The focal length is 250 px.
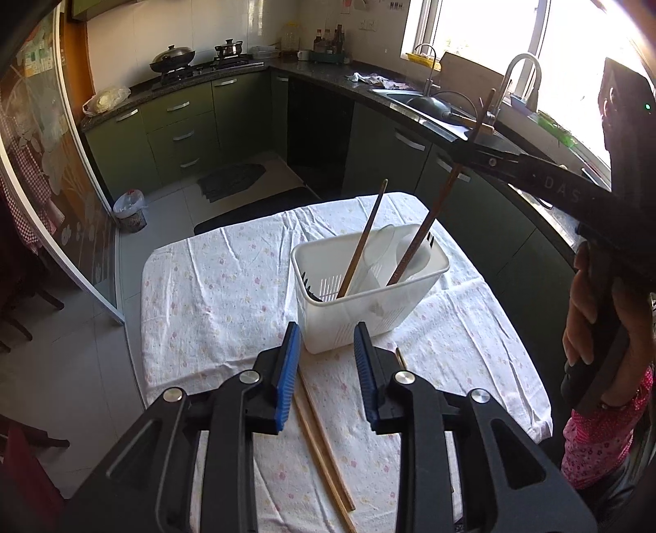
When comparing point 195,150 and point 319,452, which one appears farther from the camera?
point 195,150

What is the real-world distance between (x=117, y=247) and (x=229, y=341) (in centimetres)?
152.7

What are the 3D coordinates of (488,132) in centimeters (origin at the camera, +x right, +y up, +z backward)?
(59.6, 49.9, -68.3)

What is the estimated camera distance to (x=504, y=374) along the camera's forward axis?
0.311 m

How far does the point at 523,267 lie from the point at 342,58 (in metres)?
1.718

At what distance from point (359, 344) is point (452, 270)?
38.8cm

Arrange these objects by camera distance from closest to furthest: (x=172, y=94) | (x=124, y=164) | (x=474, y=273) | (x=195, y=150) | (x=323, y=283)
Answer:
1. (x=323, y=283)
2. (x=474, y=273)
3. (x=172, y=94)
4. (x=124, y=164)
5. (x=195, y=150)

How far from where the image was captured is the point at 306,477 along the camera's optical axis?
22.4cm

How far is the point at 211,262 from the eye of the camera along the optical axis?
394 mm

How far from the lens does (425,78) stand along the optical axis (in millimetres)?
1011

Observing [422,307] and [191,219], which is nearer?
[422,307]

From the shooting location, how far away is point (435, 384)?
0.304 meters

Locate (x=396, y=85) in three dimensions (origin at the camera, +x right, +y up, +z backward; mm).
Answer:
(337, 879, -941)

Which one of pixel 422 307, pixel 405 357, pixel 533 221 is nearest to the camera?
pixel 405 357

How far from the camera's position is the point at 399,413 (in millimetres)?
68

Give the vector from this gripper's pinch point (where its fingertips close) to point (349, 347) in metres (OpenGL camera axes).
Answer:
(0.032, -0.072, -0.201)

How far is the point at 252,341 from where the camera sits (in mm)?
323

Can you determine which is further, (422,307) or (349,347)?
(422,307)

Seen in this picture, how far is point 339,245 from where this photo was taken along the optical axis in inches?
9.39

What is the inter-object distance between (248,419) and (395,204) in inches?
20.54

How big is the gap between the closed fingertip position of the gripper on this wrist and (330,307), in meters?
0.067

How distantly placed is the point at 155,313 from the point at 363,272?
0.321 metres

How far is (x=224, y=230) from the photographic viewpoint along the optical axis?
0.437 m

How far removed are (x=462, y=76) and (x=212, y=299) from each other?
1.360 meters

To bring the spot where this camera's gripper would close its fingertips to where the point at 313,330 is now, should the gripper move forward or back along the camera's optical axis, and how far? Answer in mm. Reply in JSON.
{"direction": "forward", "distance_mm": 111}

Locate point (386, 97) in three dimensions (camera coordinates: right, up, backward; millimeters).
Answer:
(239, 674, -810)

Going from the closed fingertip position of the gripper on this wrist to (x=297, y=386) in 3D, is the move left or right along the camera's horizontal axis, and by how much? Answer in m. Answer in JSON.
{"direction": "left", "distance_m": 0.036}
